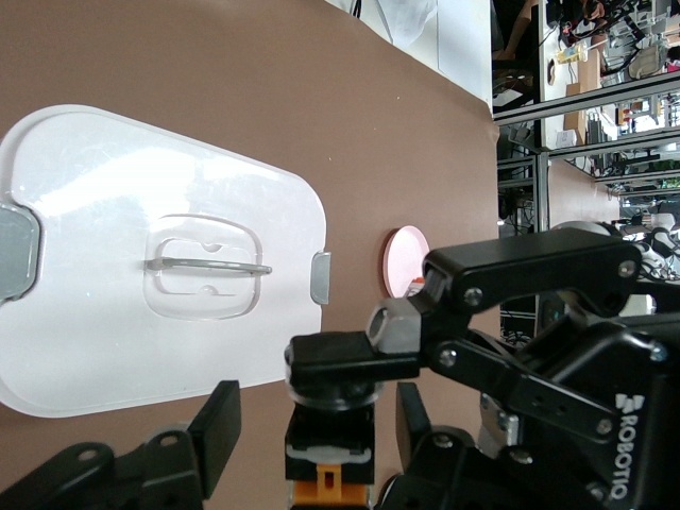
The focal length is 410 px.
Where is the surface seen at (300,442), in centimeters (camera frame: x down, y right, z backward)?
(5.6, -1.3, -12.5)

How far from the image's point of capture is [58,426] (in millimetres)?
424

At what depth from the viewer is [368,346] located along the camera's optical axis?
0.412 feet

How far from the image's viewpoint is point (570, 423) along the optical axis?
0.126 m

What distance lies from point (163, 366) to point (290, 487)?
0.864ft

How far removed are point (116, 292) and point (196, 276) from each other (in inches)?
2.75

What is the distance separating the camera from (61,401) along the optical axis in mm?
293

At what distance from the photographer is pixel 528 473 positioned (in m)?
0.099

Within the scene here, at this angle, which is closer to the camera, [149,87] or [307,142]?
[149,87]

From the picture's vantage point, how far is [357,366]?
12.0 centimetres

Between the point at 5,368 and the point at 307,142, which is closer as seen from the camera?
the point at 5,368

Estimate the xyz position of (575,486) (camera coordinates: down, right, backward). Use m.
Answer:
(0.052, 0.054, -0.095)

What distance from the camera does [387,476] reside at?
81.7 centimetres

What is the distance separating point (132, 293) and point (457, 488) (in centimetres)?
31.0

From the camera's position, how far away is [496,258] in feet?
0.392

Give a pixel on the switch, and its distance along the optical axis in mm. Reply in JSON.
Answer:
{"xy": [329, 452], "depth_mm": 126}

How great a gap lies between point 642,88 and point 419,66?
0.816 metres
